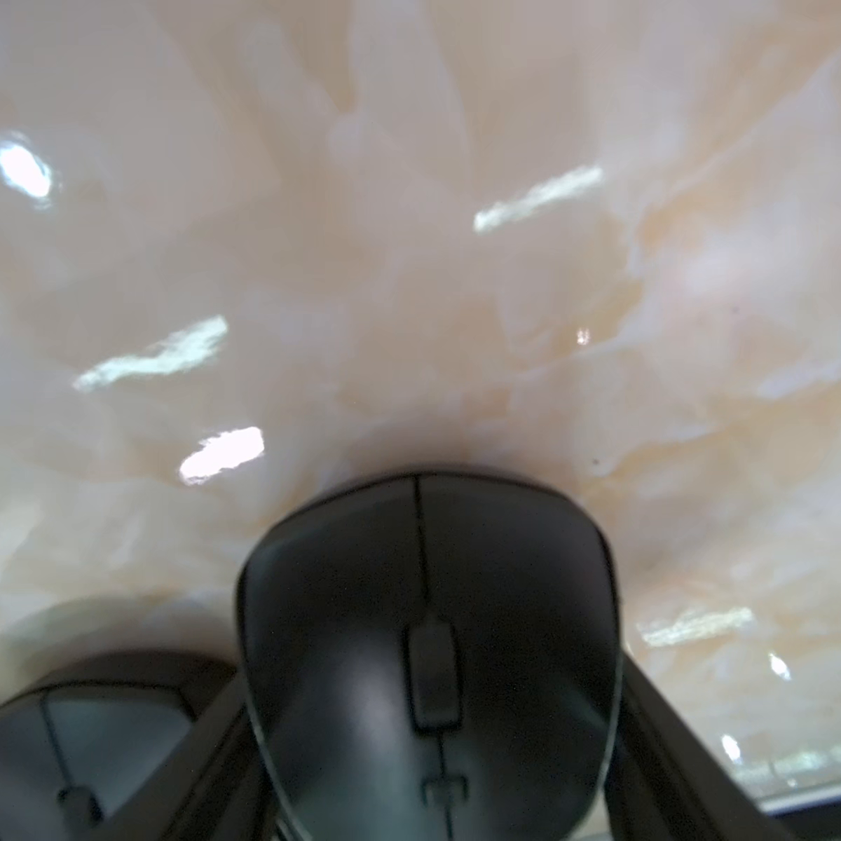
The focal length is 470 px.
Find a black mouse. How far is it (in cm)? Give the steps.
Position in the image: (429, 600)
Edges: (241, 655), (622, 655)
Span in pixels = 622 - 241 = 381 px
Real span ≈ 5.9 cm
Depth = focal length · real span / span in pixels = 470 · 5.9 / 381 = 7.3 cm
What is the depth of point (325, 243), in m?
0.057
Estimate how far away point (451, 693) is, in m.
0.071
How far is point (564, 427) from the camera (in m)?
0.074
